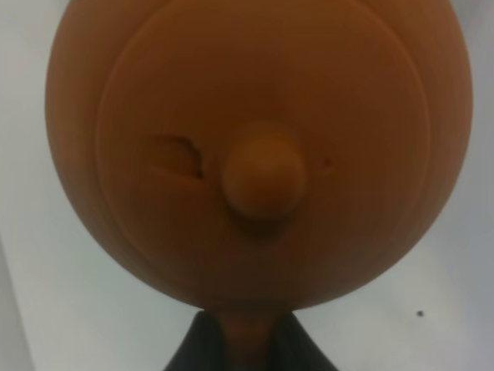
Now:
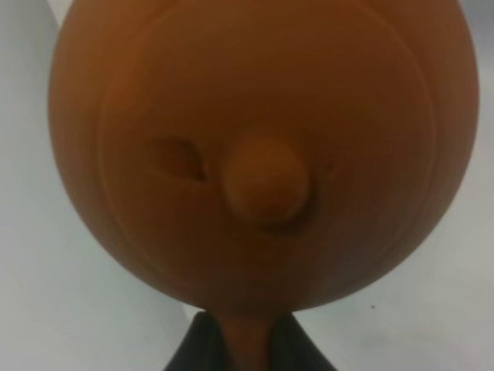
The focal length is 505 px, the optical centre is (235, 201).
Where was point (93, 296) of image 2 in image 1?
out of view
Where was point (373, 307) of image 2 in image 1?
hidden
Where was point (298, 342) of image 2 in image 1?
on the gripper
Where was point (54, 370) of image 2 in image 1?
out of view
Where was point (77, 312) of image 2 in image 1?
out of view
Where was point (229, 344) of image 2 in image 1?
moved
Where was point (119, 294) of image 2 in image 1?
out of view
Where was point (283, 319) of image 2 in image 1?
on the gripper
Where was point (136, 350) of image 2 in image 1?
out of view
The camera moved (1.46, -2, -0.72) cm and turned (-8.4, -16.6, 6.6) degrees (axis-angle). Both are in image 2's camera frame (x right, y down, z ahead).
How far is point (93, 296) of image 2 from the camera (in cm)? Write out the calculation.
Match in image 1: out of view, so can't triangulate
Estimated depth: about 35.1 cm
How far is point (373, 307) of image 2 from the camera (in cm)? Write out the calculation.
Match in image 1: hidden, so can't triangulate
Estimated depth: about 28.9 cm
